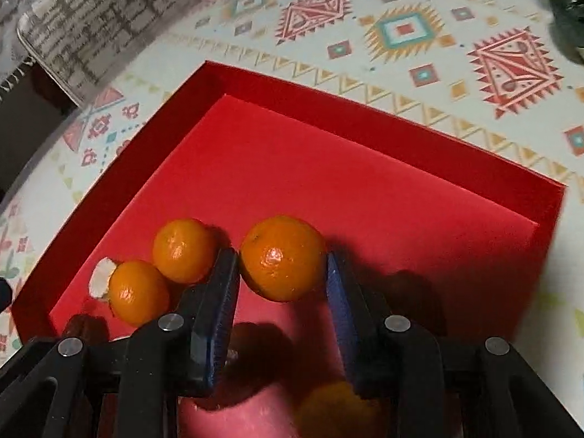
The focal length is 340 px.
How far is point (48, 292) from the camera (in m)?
0.188
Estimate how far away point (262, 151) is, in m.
0.209
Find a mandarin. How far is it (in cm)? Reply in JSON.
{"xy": [138, 288], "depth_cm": 14.7}
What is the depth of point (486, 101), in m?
0.178
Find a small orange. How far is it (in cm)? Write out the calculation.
Position in the image: (282, 251)
Endpoints: (283, 215), (283, 301)
Apparent span = 301 − 215 = 86 px
Actual span ≈ 3.1 cm
Depth = focal length × actual span / apparent span = 340 × 3.1 / 86 = 12.3 cm
